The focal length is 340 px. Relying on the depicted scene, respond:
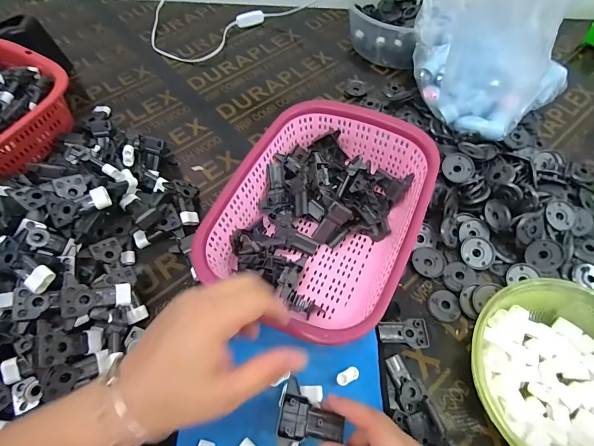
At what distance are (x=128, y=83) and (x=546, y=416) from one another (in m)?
0.79

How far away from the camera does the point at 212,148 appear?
554mm

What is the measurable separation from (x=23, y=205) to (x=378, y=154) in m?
0.45

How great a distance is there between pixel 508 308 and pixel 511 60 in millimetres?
377

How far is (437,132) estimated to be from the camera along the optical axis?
54.4 cm

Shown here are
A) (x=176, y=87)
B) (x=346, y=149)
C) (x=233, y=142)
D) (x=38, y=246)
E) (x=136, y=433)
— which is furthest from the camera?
(x=176, y=87)

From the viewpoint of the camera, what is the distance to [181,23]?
0.74m

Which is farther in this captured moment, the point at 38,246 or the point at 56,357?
the point at 38,246

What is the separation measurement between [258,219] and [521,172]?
37.5 cm

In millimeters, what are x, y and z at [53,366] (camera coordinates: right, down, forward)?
(-238, 140, 327)

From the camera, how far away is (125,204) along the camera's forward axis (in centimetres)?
46.4

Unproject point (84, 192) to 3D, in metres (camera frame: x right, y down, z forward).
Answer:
(-0.269, -0.038, 0.423)

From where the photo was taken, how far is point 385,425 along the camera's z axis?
0.825 feet

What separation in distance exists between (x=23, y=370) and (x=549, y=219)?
65.3 cm

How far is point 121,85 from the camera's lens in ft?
2.04

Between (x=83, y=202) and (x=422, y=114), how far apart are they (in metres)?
0.53

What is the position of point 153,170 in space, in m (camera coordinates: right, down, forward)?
(-0.217, -0.079, 0.507)

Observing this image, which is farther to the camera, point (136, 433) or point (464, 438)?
point (464, 438)

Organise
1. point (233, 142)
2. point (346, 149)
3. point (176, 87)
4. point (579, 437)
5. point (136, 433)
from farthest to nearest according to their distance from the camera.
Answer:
point (176, 87) → point (233, 142) → point (346, 149) → point (579, 437) → point (136, 433)

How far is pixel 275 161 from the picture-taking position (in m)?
0.47

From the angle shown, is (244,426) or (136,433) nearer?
(136,433)

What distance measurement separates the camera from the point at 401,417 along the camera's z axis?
1.153 ft

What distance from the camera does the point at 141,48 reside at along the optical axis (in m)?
0.68
